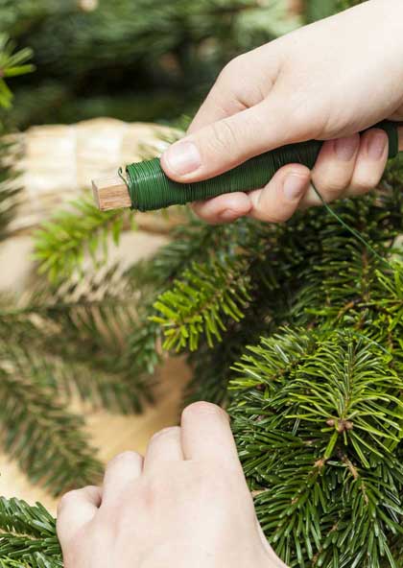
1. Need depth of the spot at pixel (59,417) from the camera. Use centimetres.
51.7 centimetres
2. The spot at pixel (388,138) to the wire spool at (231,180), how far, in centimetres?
7.5 centimetres
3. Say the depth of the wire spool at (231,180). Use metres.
0.439 metres
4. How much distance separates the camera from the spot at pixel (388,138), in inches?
17.8 inches
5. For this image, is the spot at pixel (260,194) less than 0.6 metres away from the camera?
Yes
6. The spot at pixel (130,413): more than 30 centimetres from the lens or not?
Yes
